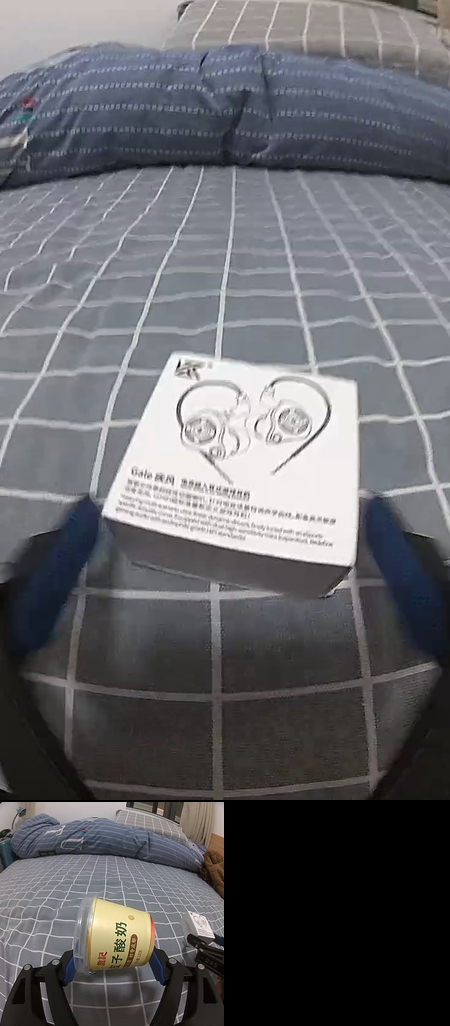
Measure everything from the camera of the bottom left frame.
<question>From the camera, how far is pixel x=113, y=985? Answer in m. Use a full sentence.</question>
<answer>Looking through the camera, pixel x=113, y=985 is about 0.124m away.</answer>
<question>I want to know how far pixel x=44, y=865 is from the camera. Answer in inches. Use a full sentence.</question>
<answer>In this image, the depth of pixel x=44, y=865 is roughly 17.0in.</answer>
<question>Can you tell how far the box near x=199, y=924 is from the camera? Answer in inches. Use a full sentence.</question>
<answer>In this image, the depth of the box near x=199, y=924 is roughly 6.5in.</answer>
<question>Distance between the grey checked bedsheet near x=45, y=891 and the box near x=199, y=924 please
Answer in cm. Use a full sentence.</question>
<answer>The distance from the grey checked bedsheet near x=45, y=891 to the box near x=199, y=924 is 39.0cm.</answer>
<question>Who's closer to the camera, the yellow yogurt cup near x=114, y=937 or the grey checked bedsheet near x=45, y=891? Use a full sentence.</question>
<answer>When the yellow yogurt cup near x=114, y=937 and the grey checked bedsheet near x=45, y=891 are compared by distance to the camera, the closer is the yellow yogurt cup.</answer>
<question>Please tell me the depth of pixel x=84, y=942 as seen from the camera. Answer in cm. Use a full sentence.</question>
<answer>From the viewpoint of this photo, pixel x=84, y=942 is 7.3cm away.</answer>
